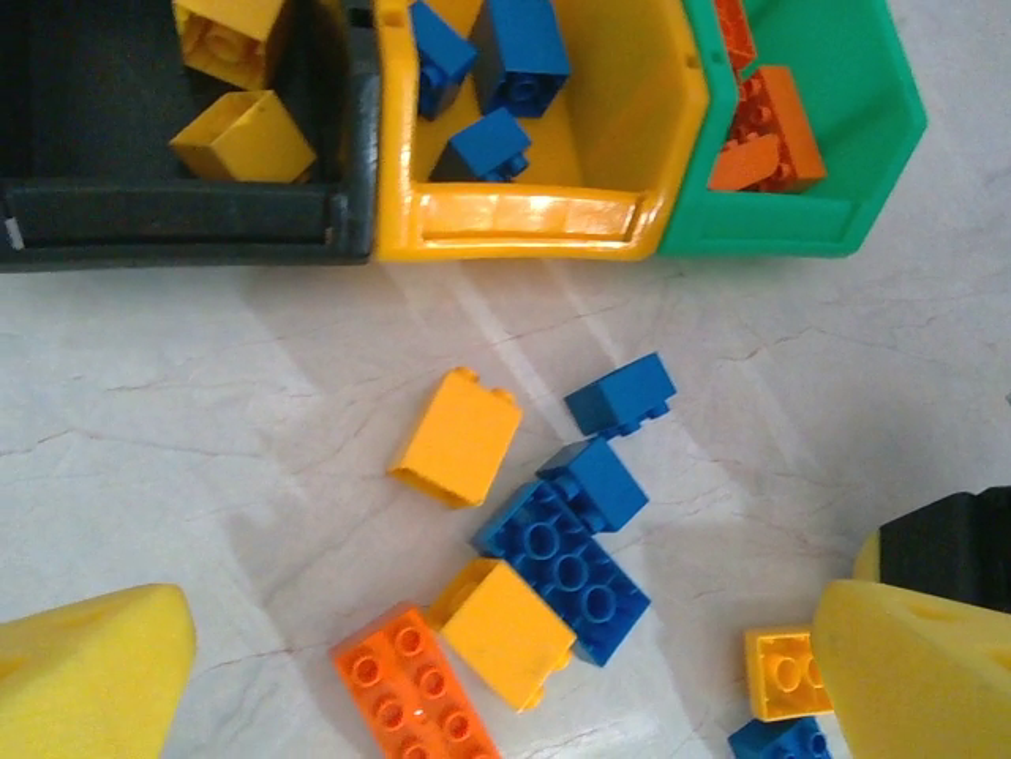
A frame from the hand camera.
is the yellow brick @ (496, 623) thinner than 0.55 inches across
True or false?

False

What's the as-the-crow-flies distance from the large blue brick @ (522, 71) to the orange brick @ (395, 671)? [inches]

My estimate is 9.3 inches.

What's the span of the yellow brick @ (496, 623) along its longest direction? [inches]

Maybe 1.9 inches.

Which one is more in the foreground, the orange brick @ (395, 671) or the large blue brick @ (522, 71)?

Looks like the orange brick.

